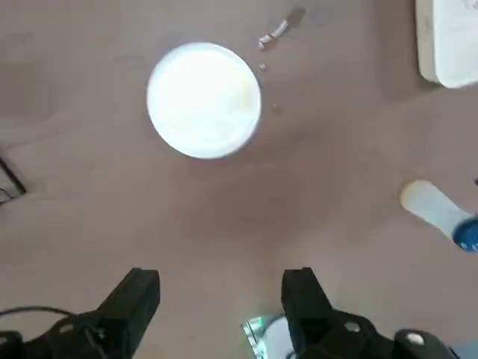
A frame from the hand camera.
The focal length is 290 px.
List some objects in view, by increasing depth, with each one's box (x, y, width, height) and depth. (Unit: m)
white plastic container: [416, 0, 62, 88], 0.415 m
white round lid: [147, 43, 114, 116], 0.487 m

